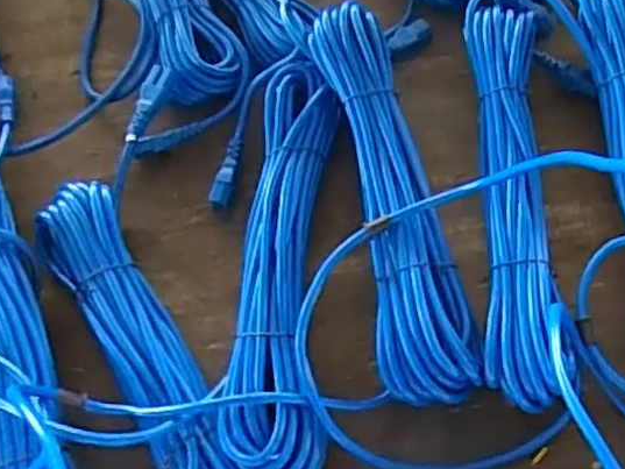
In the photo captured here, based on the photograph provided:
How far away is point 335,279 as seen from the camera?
24.35 inches

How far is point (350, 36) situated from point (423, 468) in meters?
0.359

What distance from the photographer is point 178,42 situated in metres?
0.709

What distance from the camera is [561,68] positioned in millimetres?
670

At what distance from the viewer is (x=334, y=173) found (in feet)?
2.197

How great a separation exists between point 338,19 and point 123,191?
0.242 metres

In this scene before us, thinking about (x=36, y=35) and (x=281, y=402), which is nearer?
(x=281, y=402)

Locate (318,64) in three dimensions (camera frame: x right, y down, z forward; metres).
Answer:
(0.006, -0.149, 0.663)

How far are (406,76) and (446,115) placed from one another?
0.056 metres

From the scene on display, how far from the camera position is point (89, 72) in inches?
30.17

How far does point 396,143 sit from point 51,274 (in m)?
0.302

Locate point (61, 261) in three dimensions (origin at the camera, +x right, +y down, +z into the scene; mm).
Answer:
(-203, 21, 645)

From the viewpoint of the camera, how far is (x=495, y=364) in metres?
0.534

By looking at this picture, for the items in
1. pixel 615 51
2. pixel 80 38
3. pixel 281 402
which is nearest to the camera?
pixel 281 402

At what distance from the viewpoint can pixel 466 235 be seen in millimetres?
636

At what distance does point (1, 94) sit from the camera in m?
0.731

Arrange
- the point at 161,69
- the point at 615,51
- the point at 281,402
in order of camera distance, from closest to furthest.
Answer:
the point at 281,402 < the point at 615,51 < the point at 161,69

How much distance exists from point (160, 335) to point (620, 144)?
0.400 m

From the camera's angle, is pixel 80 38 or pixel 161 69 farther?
pixel 80 38

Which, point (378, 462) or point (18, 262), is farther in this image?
point (18, 262)

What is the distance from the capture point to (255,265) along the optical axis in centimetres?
59.8

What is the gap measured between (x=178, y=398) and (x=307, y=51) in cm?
31.4

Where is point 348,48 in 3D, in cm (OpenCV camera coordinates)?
(3.1, -16.0, 64.8)
